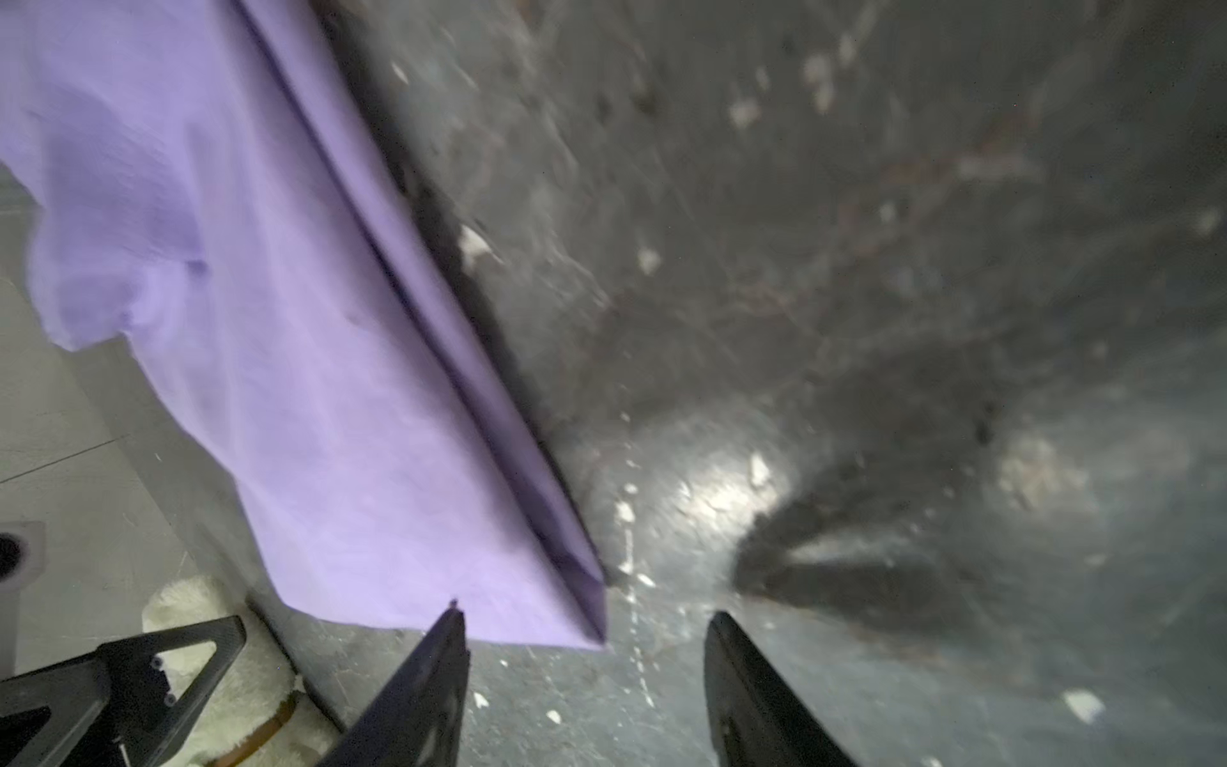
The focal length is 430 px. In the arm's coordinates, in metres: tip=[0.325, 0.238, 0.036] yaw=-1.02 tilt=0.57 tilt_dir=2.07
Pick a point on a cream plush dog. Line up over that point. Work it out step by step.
Cream plush dog: at (257, 712)
Where the gripper would land: (633, 551)
Offset right in the image ~ -0.312 m
Offset up in the image ~ -0.299 m
Image right, in the arm's axes = (cos(yaw), sin(yaw)) = (cos(-1.02), sin(-1.02)) = (0.523, -0.852)
Image up, in the arm's axes = (-sin(yaw), cos(yaw)) = (0.852, 0.523)
Move = offset right * image right + offset up * image up = -0.312 * (0.523, -0.852) + (-0.299) * (0.852, 0.523) = (-0.418, 0.109) m
Target = tip + move = (0.325, 0.238) + (-0.418, 0.109) = (-0.093, 0.347) m
Length of the move = sqrt((-0.418)**2 + 0.109**2) = 0.432 m
Lined up before the move (within 0.02 m)? 0.432 >= 0.02, so no
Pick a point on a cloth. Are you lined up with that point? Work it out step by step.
Cloth: at (189, 147)
Where the gripper would land: (633, 551)
Offset right in the image ~ -0.125 m
Offset up in the image ~ 0.090 m
Image right, in the arm's axes = (cos(yaw), sin(yaw)) = (cos(-1.02), sin(-1.02)) = (0.523, -0.852)
Image up, in the arm's axes = (-sin(yaw), cos(yaw)) = (0.852, 0.523)
Move = offset right * image right + offset up * image up = -0.125 * (0.523, -0.852) + 0.090 * (0.852, 0.523) = (0.011, 0.154) m
Target = tip + move = (0.325, 0.238) + (0.011, 0.154) = (0.336, 0.392) m
Length of the move = sqrt(0.011**2 + 0.154**2) = 0.154 m
Lined up (within 0.02 m)? 0.154 >= 0.02, so no
